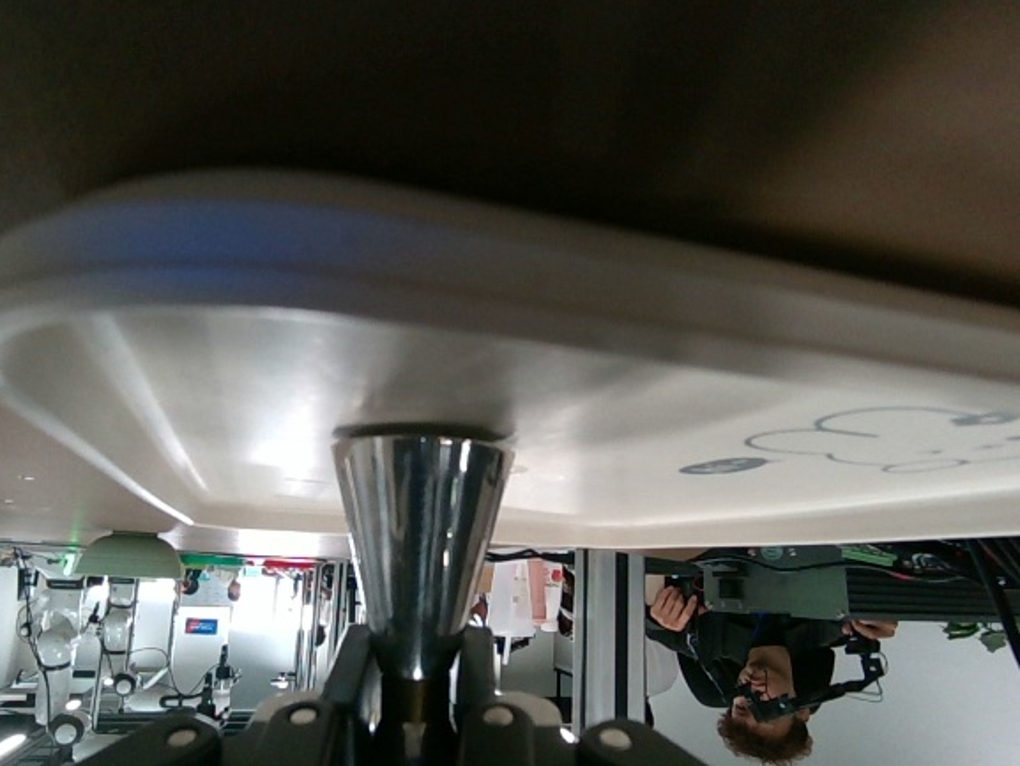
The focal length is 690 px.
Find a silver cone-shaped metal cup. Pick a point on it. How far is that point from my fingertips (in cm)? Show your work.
Where the fingertips would meet: pixel (416, 691), depth ≈ 16.4 cm
Silver cone-shaped metal cup: pixel (421, 494), depth ≈ 13.2 cm
Forward = object depth − fingertip depth = 13.2 − 16.4 = -3.2 cm
Right of the fingertips ≈ 0.3 cm
Down from the fingertips ≈ -5.0 cm
Total distance = √(forward² + right² + down²) = √((-3.2)² + 0.3² + (-5.0)²) = 5.9 cm
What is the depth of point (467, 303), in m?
0.062
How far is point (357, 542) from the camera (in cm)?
14.3
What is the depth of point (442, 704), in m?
0.135
